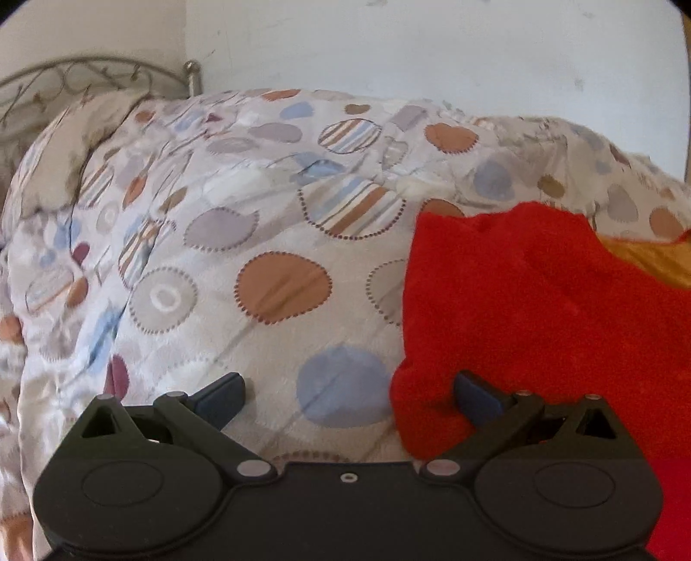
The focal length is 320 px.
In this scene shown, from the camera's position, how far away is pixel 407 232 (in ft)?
0.820

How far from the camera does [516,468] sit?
5.4cm

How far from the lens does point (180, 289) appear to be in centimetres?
19.7

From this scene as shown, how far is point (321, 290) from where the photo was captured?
20.5 centimetres

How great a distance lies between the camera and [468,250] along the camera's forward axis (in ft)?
0.621

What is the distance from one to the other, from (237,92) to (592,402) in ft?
2.147

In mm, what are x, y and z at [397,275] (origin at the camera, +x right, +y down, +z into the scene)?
(32, -14, 216)

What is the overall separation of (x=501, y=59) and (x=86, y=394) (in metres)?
1.393

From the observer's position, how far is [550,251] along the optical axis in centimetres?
18.6

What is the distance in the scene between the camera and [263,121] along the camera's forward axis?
0.409m

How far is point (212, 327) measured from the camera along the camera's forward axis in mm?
182

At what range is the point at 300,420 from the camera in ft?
0.442

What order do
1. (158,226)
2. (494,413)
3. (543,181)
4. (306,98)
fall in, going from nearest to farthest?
(494,413) < (158,226) < (543,181) < (306,98)

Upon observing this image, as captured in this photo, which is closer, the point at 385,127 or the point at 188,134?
the point at 385,127

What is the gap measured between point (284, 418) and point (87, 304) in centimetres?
28.6

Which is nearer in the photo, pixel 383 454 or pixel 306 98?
pixel 383 454

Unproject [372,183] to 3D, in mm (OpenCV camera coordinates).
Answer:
(20, -97, 261)

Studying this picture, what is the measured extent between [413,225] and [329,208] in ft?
0.225

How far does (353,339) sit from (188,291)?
0.114m

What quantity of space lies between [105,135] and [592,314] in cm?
71.8

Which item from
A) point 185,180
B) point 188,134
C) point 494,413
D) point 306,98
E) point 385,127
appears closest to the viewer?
point 494,413

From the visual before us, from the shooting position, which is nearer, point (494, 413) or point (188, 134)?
point (494, 413)

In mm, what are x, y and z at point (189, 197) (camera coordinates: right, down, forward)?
(-144, -90, 256)
